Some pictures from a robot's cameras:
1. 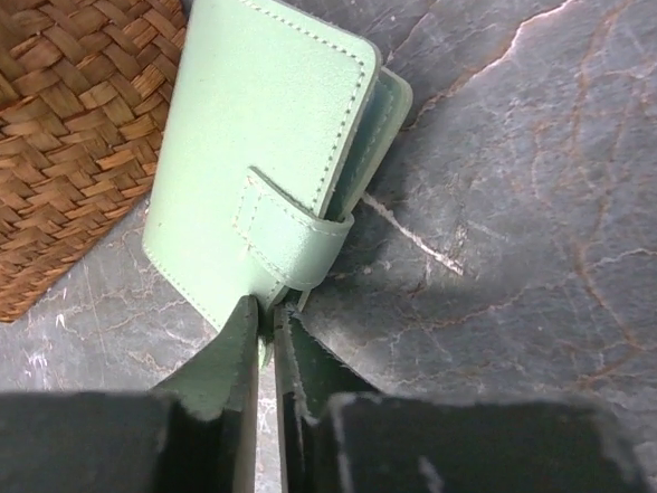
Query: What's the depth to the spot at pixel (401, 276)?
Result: Roughly 5.4 inches.
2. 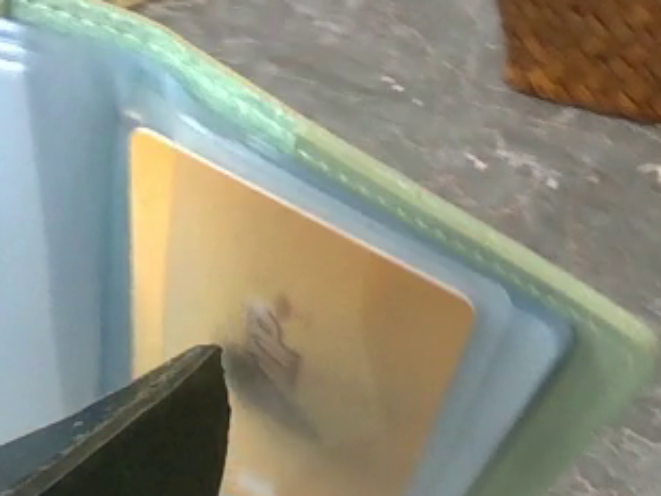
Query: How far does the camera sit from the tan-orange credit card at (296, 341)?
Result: Roughly 5.5 inches.
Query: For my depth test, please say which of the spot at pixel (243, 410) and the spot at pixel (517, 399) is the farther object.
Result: The spot at pixel (243, 410).
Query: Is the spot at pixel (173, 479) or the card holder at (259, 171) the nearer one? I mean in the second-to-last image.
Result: The spot at pixel (173, 479).
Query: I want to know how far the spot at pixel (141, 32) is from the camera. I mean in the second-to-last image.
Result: Roughly 6.2 inches.
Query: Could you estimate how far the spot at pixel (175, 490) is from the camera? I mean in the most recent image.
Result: Roughly 5.0 inches.
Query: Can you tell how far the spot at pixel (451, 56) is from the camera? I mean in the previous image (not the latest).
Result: Roughly 5.0 inches.
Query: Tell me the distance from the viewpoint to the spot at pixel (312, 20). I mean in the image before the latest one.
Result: Roughly 4.4 inches.
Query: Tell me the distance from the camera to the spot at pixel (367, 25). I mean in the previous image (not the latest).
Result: Roughly 5.5 inches.
